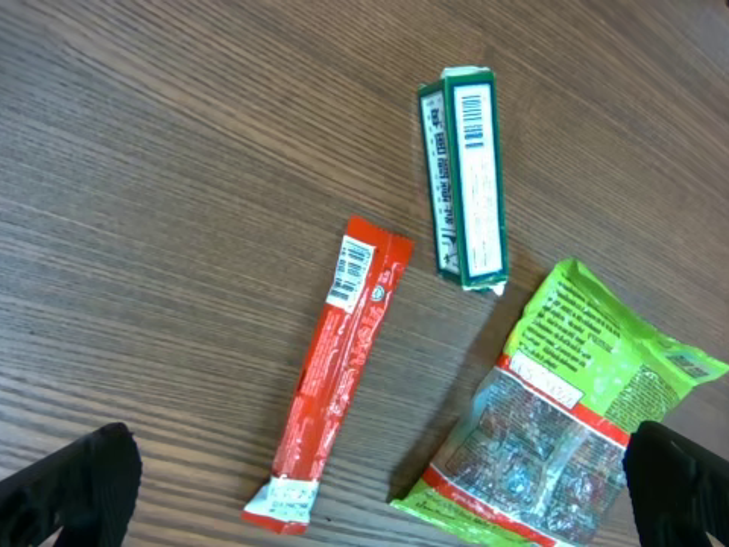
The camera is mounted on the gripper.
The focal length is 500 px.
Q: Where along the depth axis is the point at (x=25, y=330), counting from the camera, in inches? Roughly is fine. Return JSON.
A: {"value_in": 8}
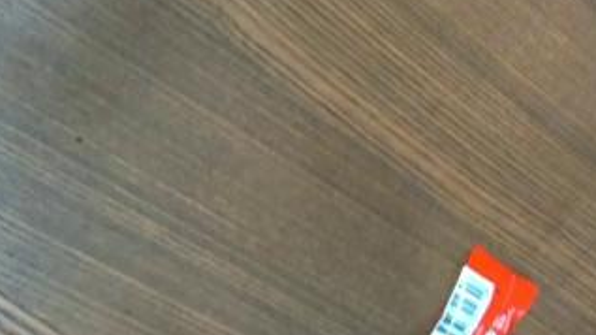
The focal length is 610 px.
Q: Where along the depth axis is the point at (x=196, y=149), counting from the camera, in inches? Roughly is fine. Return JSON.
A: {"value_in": 9}
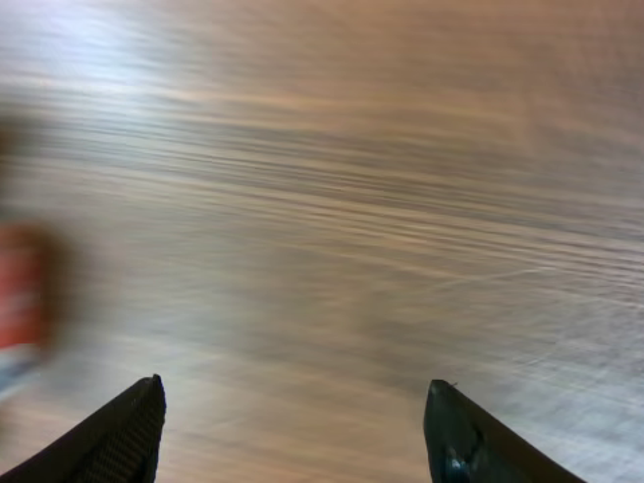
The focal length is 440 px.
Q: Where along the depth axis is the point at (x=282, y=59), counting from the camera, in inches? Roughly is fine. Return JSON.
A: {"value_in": 5}
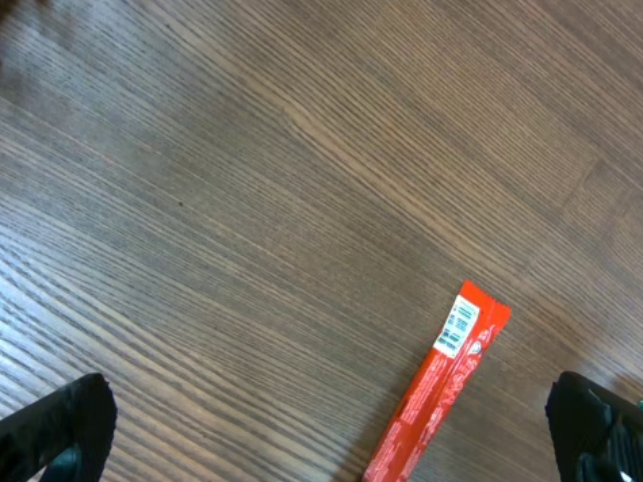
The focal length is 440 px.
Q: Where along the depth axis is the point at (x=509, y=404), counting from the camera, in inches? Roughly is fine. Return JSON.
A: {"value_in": 10}
